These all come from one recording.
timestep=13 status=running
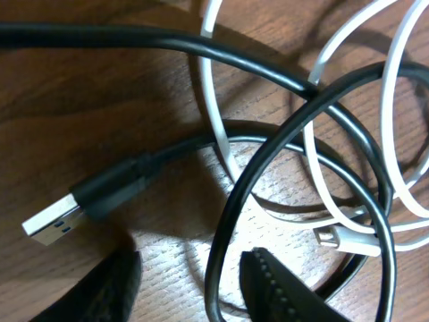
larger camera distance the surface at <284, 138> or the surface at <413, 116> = The surface at <413, 116>.
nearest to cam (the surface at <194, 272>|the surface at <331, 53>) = The surface at <331, 53>.
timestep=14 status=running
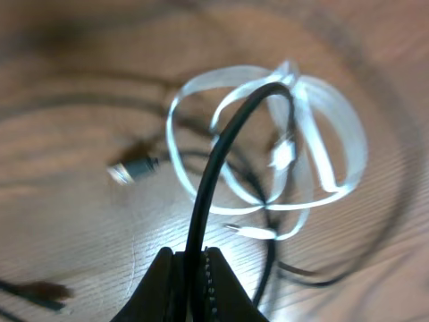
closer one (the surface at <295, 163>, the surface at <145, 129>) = The surface at <145, 129>.
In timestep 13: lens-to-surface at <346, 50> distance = 9.3 centimetres.
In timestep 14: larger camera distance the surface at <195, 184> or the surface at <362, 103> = The surface at <362, 103>.
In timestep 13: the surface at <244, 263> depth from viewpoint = 9.7 centimetres.
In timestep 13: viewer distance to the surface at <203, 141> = 8.5 centimetres.
